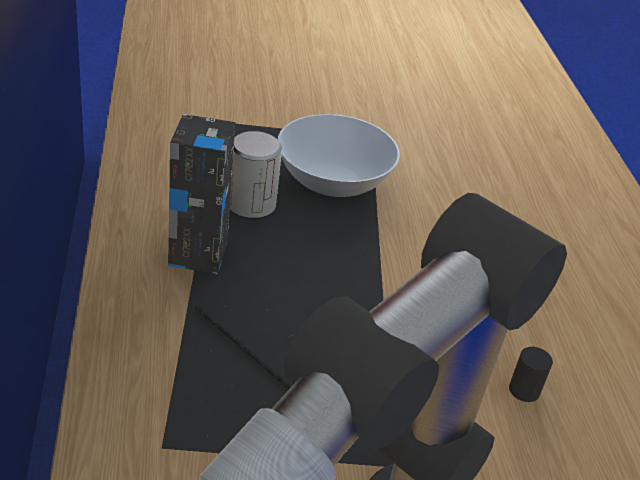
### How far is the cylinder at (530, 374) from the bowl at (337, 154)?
543 millimeters.

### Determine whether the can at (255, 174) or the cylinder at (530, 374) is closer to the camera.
The cylinder.

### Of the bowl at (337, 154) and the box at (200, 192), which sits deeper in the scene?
The bowl.

